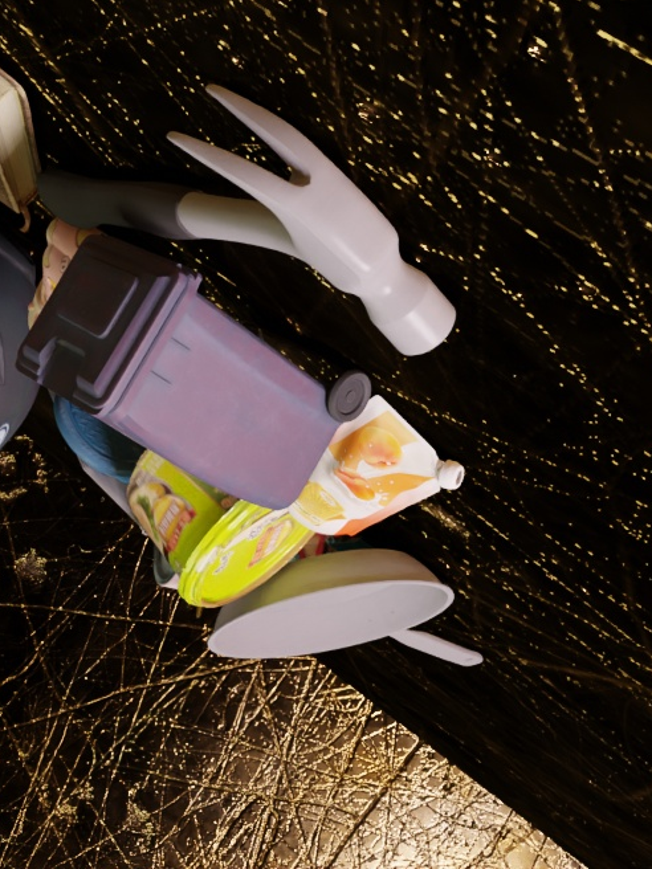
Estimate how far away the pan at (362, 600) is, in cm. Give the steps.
Opposite edges: (208, 647), (480, 655)
True size: about 23.4 cm
Apparent size = sqrt((480 - 208)^2 + (655 - 647)^2) = 272 px
Focal length: about 1220 px
Depth = focal length * true size / apparent size = 1220 * 23.4 / 272 = 105.0 cm
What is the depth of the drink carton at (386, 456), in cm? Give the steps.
Opposite edges: (411, 426), (318, 534)
True size: about 8.3 cm
Apparent size = sqrt((411 - 318)^2 + (534 - 426)^2) = 143 px
Depth = focal length * true size / apparent size = 1220 * 8.3 / 143 = 70.8 cm
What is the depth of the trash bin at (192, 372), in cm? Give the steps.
Opposite edges: (52, 294), (322, 454)
True size: about 16.2 cm
Apparent size = sqrt((322 - 52)^2 + (454 - 294)^2) = 314 px
Depth = focal length * true size / apparent size = 1220 * 16.2 / 314 = 62.9 cm
